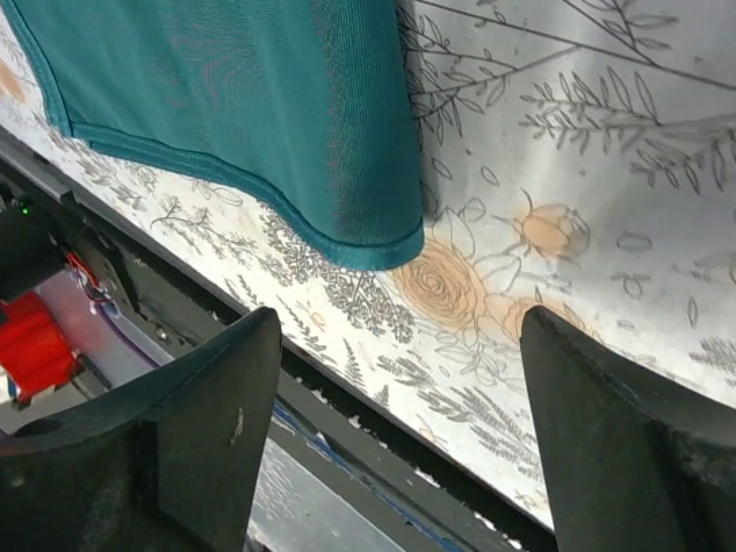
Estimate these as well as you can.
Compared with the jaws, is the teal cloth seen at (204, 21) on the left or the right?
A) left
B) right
A
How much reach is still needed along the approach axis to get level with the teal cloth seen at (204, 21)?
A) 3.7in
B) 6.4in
A
